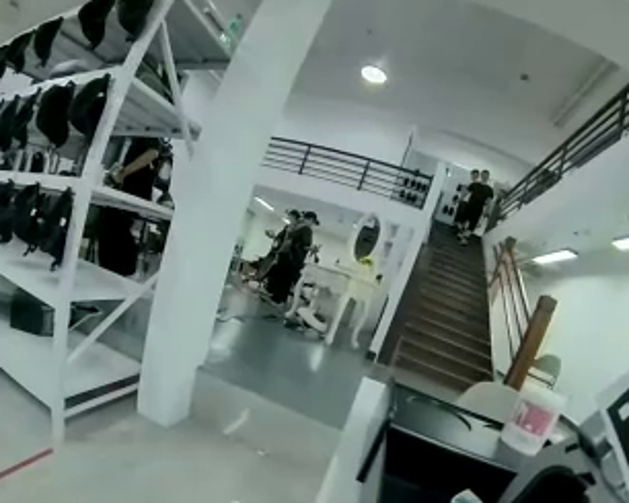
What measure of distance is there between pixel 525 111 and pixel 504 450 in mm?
8284

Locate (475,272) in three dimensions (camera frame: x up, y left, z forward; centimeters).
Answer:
(-23.5, -279.2, 509.5)

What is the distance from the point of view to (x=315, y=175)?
25.520 feet

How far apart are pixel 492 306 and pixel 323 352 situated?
324.8 cm

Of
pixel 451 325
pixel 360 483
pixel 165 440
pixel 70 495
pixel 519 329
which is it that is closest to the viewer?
pixel 360 483

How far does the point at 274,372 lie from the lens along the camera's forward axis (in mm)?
1836

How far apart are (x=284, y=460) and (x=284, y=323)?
215.9 centimetres

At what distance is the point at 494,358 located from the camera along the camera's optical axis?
10.989 ft

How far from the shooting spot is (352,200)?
23.888ft

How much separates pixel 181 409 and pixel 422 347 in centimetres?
275.5

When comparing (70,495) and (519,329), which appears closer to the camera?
(70,495)

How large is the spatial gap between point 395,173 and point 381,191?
567 millimetres

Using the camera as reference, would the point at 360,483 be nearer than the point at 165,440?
Yes

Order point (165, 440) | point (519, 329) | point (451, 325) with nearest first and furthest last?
point (165, 440) < point (519, 329) < point (451, 325)

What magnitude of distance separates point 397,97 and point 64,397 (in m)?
8.063

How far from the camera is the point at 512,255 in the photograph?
172.66 inches

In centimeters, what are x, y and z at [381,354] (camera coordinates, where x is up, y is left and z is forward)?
(-102.6, -68.6, 299.9)

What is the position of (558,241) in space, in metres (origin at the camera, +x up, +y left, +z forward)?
(0.393, -3.626, 4.075)

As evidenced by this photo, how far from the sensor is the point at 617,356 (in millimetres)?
2493

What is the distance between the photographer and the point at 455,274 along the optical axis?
16.052 ft

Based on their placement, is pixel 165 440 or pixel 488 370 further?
pixel 488 370

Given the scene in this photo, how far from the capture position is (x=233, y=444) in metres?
1.378

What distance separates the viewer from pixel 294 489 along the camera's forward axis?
44.78 inches
